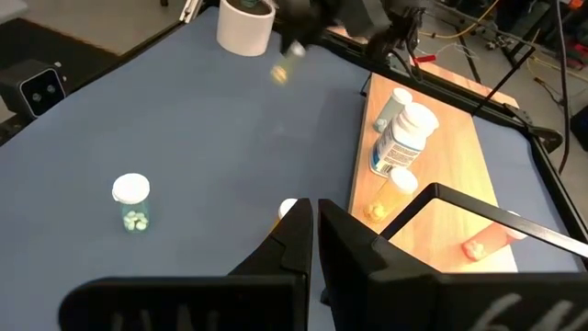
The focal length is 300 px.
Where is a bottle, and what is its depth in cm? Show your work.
Position in the image: (399, 146)
Edge pixels: (376, 172), (428, 109)
Span in pixels = sqrt((428 - 376)**2 + (172 - 109)**2) = 82 px
Physical span ~ 9.0 cm
Depth = focal length * physical span / span in pixels = 300 * 9.0 / 82 = 32.9 cm
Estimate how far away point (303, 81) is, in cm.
53.5
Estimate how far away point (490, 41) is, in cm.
377.6
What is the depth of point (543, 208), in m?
0.49
